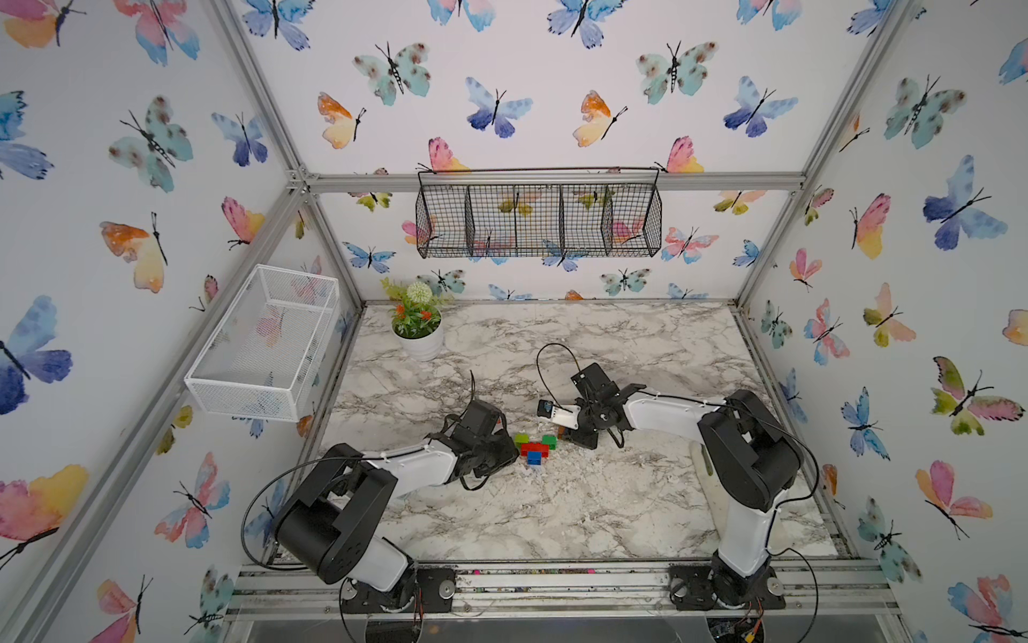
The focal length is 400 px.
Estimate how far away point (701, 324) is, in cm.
118.8
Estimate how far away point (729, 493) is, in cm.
53.9
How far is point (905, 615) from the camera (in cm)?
72.7
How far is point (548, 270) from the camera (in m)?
1.192
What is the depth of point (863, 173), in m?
0.923
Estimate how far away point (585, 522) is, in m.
0.838
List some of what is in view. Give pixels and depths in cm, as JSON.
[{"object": "green artificial plant", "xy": [416, 313], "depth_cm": 98.8}, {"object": "black wire basket", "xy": [544, 211], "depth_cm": 99.0}, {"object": "white flower pot", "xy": [422, 348], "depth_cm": 104.6}, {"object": "aluminium base rail", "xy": [822, 588], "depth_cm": 77.0}, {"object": "white mesh basket", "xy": [270, 344], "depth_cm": 88.4}]
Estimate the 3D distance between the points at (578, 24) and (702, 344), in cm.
81.6
